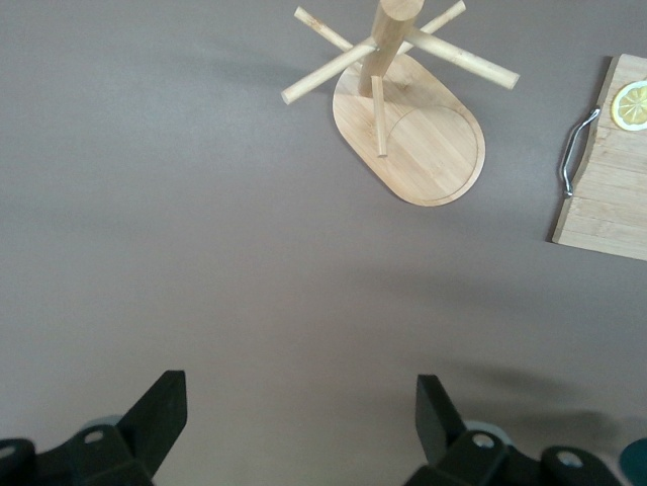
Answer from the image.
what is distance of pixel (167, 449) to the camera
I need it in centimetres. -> 13.2 cm or so.
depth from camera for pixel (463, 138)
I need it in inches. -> Approximately 20.0 in.
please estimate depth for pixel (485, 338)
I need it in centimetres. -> Around 57.4 cm.
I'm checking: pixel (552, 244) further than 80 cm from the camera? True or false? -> false
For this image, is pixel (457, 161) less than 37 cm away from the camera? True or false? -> false
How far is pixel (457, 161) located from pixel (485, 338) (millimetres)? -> Close to 261 mm.
